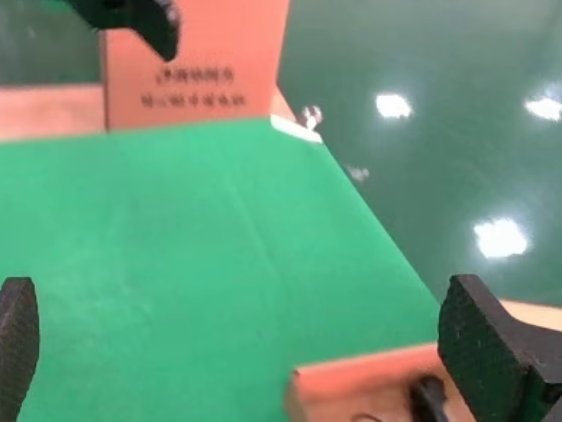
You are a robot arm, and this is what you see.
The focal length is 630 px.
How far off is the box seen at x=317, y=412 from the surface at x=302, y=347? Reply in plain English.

The distance from the surface at x=302, y=347 to the box seen at x=317, y=412 is 81 mm.

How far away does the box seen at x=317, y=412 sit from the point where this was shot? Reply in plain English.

In this image, the depth of the box seen at x=317, y=412 is roughly 524 mm.

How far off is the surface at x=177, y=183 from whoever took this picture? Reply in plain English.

The surface at x=177, y=183 has a depth from the camera of 757 mm.

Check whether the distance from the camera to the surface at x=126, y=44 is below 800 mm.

No.

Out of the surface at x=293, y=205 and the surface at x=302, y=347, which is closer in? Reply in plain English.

Between the surface at x=293, y=205 and the surface at x=302, y=347, the one that comes first in depth is the surface at x=302, y=347.

